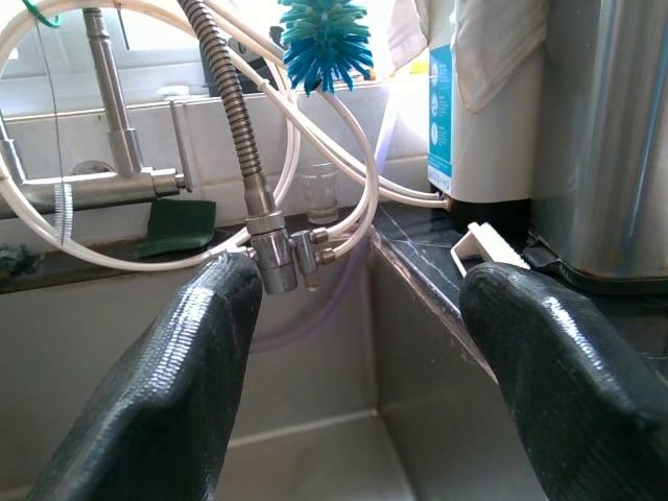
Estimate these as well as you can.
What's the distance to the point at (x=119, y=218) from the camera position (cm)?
39.2
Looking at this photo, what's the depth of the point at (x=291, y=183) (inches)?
16.0
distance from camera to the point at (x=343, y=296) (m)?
0.422
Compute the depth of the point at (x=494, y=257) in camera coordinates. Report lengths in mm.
252
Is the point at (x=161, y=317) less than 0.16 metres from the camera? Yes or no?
yes
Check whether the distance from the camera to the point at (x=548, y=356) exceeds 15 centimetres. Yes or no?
no
